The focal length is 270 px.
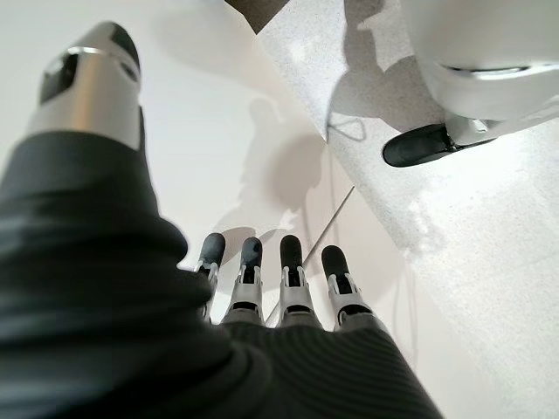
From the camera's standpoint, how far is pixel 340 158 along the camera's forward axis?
1.882 feet

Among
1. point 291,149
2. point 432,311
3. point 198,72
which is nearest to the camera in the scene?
point 198,72

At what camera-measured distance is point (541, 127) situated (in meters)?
0.450

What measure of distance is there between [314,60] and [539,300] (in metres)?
0.611

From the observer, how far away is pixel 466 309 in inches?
22.06

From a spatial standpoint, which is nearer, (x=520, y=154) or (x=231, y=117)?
(x=231, y=117)

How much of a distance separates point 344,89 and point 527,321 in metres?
0.558

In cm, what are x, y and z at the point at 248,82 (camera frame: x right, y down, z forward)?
(-1.6, -13.9, 34.2)

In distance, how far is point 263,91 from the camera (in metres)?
0.375

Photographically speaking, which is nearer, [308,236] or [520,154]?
[308,236]

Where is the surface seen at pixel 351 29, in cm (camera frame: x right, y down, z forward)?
(17.0, -31.1, 52.4)

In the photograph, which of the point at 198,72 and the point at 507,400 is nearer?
the point at 198,72

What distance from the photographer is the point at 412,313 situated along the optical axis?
370mm

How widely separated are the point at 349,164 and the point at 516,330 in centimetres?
44.4

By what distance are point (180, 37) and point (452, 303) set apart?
26.09 inches

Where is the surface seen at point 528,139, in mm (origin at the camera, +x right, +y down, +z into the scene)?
(438, -91, 460)

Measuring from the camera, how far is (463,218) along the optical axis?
1.711ft

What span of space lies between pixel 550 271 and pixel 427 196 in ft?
0.763

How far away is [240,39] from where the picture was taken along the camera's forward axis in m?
0.420

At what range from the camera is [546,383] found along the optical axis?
53.0cm

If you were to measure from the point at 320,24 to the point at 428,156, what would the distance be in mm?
325

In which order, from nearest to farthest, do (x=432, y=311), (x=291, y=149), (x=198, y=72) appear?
1. (x=198, y=72)
2. (x=291, y=149)
3. (x=432, y=311)

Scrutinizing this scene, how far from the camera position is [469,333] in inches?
22.39
